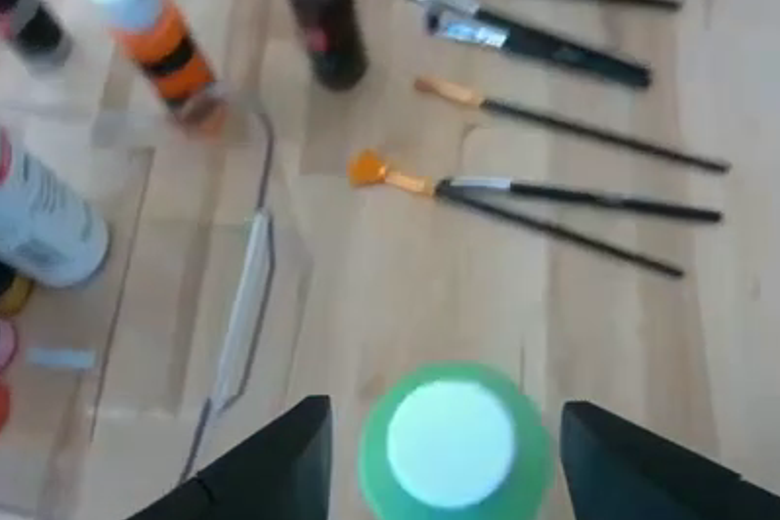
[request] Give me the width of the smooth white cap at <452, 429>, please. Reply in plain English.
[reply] It's about 2.7 centimetres across.
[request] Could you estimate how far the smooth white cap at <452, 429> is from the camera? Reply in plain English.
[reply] The smooth white cap at <452, 429> sits about 13.6 centimetres away.
